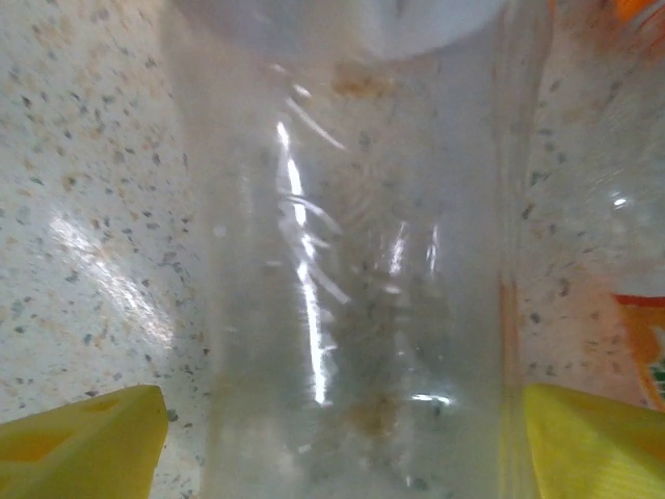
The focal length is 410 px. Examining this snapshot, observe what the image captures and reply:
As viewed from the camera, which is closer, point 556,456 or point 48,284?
point 556,456

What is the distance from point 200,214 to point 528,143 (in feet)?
0.279

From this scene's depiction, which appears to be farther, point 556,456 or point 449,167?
point 449,167

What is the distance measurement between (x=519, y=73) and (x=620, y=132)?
2.9cm

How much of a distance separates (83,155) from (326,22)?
0.071m

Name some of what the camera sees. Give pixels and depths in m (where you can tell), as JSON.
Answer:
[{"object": "orange-labelled bottle", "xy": [645, 342], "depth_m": 0.080}, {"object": "clear bottle", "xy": [353, 270]}]

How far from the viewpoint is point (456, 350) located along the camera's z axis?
0.106 m

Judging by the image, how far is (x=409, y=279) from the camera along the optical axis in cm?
10.5

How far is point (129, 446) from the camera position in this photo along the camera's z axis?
7.8cm

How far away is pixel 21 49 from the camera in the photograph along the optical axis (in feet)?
0.337

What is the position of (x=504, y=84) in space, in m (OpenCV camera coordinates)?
(0.042, -0.042, 0.100)

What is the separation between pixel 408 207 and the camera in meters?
0.103

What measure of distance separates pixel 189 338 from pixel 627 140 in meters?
0.123

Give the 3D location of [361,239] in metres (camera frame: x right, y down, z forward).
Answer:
(0.007, -0.004, 0.105)

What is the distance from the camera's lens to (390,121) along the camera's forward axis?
102 millimetres

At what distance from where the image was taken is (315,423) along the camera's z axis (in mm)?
109

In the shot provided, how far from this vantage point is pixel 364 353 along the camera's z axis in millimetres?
107
